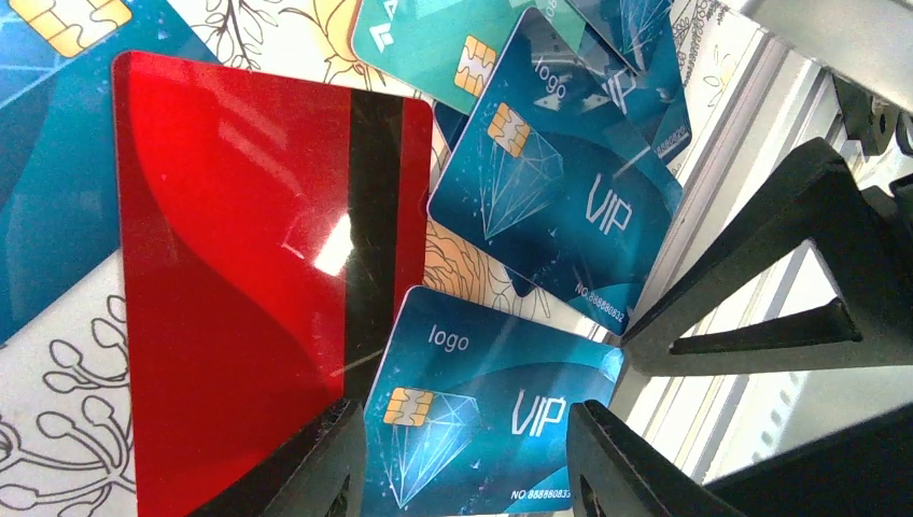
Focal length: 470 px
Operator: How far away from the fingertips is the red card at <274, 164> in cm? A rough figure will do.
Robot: ~6 centimeters.
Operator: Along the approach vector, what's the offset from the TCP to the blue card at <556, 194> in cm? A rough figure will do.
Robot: ~4 centimeters.
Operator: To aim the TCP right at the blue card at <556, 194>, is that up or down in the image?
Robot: Up.
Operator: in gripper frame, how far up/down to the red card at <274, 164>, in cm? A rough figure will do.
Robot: Up by 5 centimeters.
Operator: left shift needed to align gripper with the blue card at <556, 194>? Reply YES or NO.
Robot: NO.
